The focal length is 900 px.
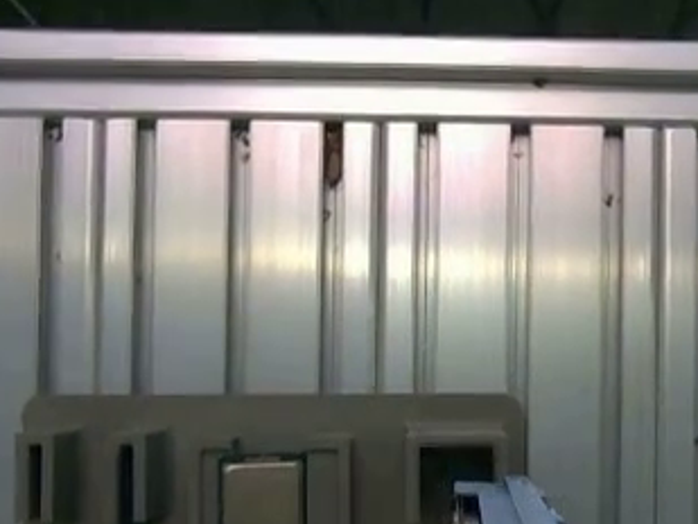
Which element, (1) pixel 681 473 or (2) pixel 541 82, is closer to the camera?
(1) pixel 681 473

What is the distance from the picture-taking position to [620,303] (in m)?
0.374

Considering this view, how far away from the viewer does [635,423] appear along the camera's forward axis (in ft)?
1.193

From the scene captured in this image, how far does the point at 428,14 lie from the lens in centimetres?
126.3

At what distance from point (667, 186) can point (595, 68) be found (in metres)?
0.059

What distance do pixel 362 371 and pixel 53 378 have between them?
0.132 metres

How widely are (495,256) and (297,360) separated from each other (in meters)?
0.095

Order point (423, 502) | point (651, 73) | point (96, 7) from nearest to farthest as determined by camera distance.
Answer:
point (423, 502)
point (651, 73)
point (96, 7)

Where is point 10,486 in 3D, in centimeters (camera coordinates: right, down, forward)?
(-14.3, 9.6, 39.2)

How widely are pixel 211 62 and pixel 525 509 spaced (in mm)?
276

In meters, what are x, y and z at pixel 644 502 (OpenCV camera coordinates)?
(0.125, 0.101, 0.359)

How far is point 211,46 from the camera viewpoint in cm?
40.5

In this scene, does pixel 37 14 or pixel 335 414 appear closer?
pixel 335 414

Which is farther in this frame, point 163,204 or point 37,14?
point 37,14

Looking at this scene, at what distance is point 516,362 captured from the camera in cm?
37.5

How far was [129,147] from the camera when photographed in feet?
1.328

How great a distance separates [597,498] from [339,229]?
15.8 cm

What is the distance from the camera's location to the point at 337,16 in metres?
1.278

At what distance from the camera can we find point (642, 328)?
1.211ft

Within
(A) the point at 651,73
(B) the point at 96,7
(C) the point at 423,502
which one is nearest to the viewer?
(C) the point at 423,502

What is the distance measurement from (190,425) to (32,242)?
0.346 ft

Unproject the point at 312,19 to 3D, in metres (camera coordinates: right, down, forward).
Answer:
(-0.045, -0.328, 1.282)

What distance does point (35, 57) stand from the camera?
1.351ft
